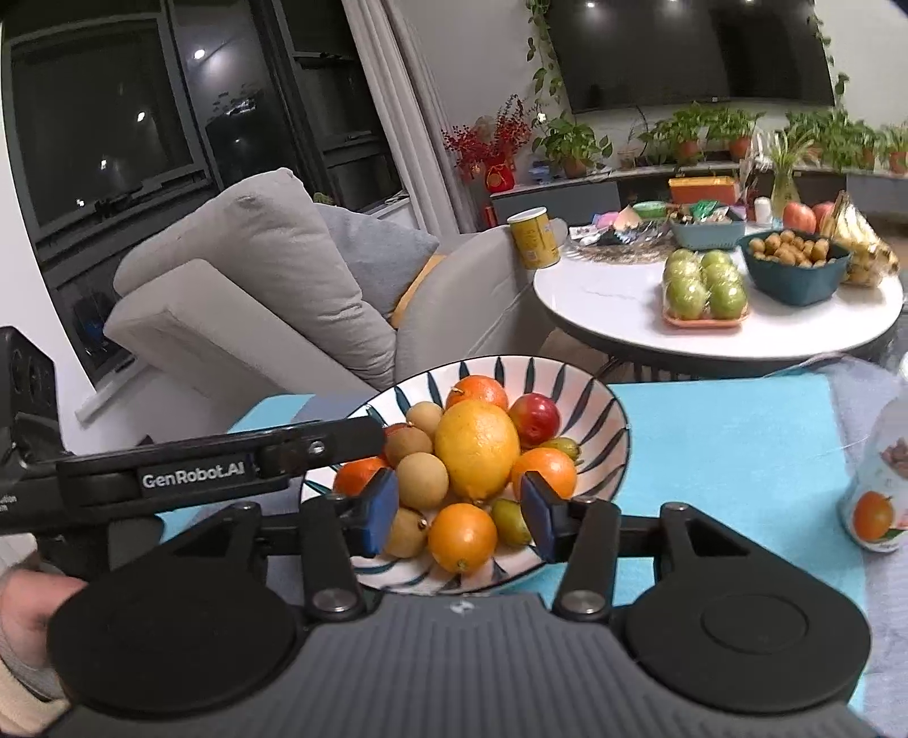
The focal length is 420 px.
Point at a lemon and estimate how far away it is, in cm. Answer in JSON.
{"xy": [477, 444], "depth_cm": 20.2}
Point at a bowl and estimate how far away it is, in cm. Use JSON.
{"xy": [594, 419], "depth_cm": 22.6}
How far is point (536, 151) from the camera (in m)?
2.10
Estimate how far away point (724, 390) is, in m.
0.24
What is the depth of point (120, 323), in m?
0.54
